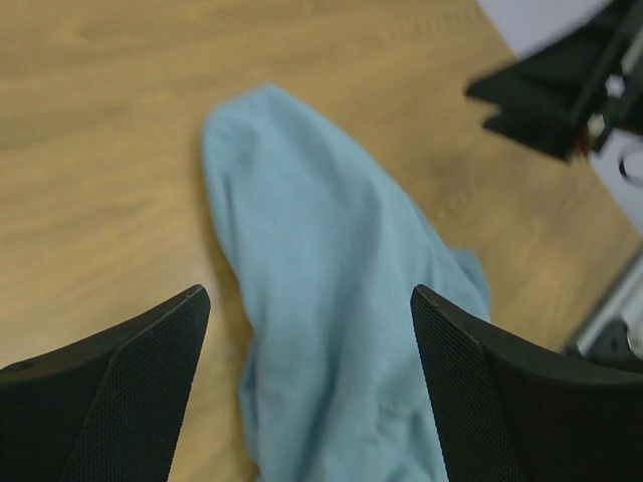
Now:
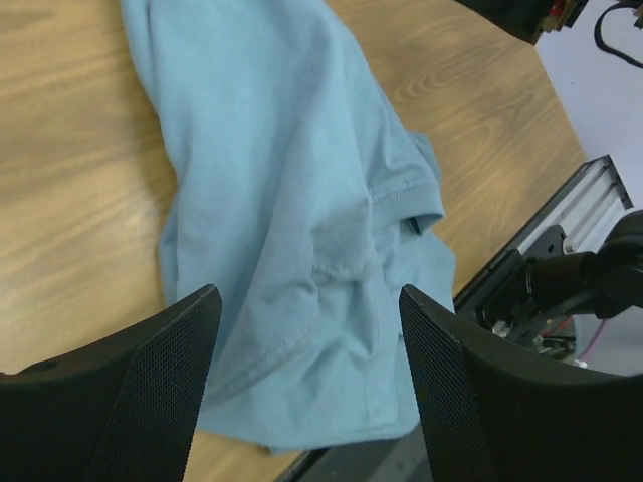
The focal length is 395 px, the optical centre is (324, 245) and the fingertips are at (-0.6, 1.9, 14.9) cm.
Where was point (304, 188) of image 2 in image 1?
[365, 346]
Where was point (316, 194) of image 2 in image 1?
[377, 354]
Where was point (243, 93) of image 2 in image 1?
[307, 253]
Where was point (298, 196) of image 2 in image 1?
[361, 354]
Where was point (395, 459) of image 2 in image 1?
out of view
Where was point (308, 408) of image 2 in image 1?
out of view
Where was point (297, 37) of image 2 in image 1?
[351, 199]
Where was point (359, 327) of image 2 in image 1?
[421, 456]
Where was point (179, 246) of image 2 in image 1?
[259, 399]
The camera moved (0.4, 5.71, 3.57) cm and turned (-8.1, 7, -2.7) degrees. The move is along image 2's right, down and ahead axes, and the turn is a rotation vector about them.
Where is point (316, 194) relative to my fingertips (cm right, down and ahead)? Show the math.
Match in image 1: (377, 354)
Lens distortion: small
Corrected for the turn = (377, 354) rotated by (8.1, -7, 2.7) degrees = (324, 296)
Shift in y = 296 - 194 = 102 px
Pixels from centre = 296 - 245 = 51 px
Depth = (focal length * move down - pixels from centre * move ahead) / shift = (395 * 5.71 - 51 * 3.57) / 102 = (2255.45 - 182.07) / 102 = 2073.38 / 102 = 20.3 cm
Right of the camera = (x - centre x) * depth / focal length = (316 - 324) * 20.3 / 395 = -0.4 cm
Down from the camera = (y - centre y) * depth / focal length = (194 - 245) * 20.3 / 395 = -2.6 cm
From the fingertips = (right, down, depth) - fingertips = (-0.4, -2.6, 20.3) - (-0.6, 1.9, 14.9) = (0.2, -4.5, 5.4) cm
Between the fingers? no
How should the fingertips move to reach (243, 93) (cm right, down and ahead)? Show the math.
Match in image 1: (307, 253)
Lens distortion: small
Corrected for the turn = (307, 253) rotated by (8.1, -7, 2.7) degrees = (259, 195)
Shift in y = 195 - 93 = 102 px
Pixels from centre = 195 - 245 = -50 px
Depth = (focal length * move down - pixels from centre * move ahead) / shift = (395 * 5.71 - (-50) * 3.57) / 102 = (2255.45 - (-178.5)) / 102 = 2433.95 / 102 = 23.9 cm
Right of the camera = (x - centre x) * depth / focal length = (243 - 324) * 23.9 / 395 = -4.9 cm
Down from the camera = (y - centre y) * depth / focal length = (93 - 245) * 23.9 / 395 = -9.2 cm
From the fingertips = (right, down, depth) - fingertips = (-4.9, -9.2, 23.9) - (-0.6, 1.9, 14.9) = (-4.3, -11.1, 9.0) cm
Between the fingers? no
